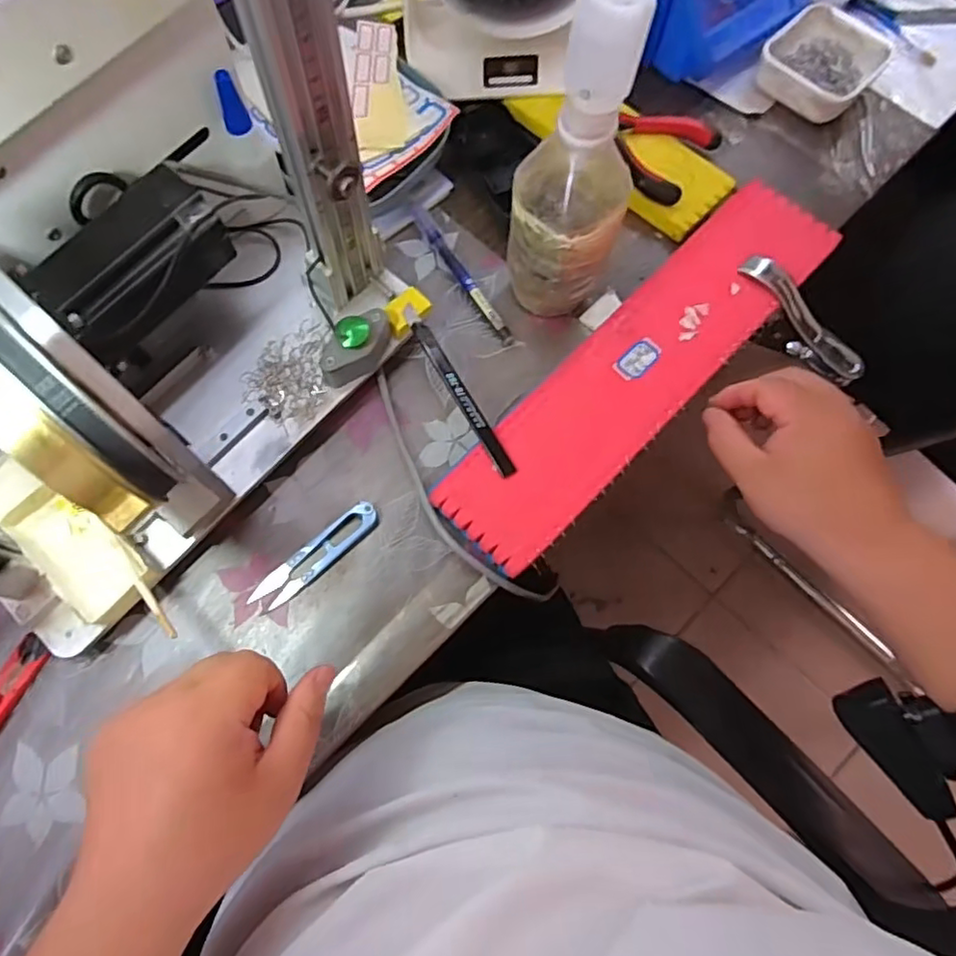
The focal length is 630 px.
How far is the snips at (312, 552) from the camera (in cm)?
43.1
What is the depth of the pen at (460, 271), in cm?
48.2
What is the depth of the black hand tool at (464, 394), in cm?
42.9
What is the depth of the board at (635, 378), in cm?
43.7
